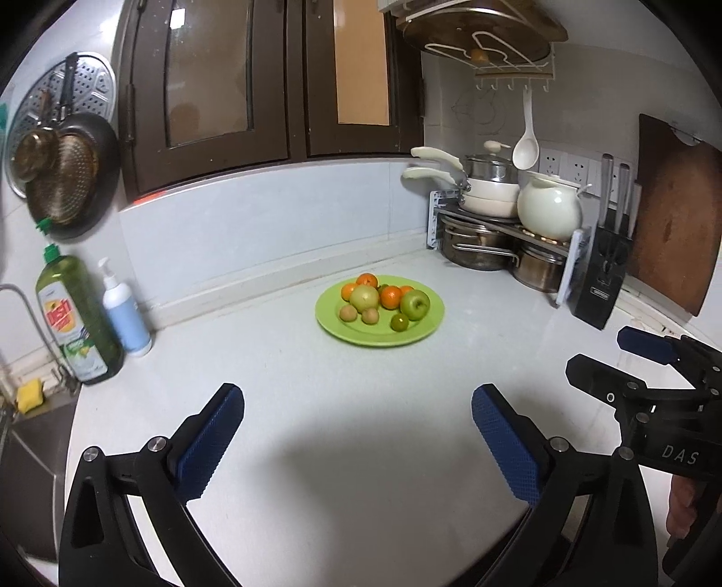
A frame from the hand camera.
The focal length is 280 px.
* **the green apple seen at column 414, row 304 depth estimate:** 44cm.
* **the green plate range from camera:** 42cm.
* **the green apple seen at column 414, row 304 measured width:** 5cm.
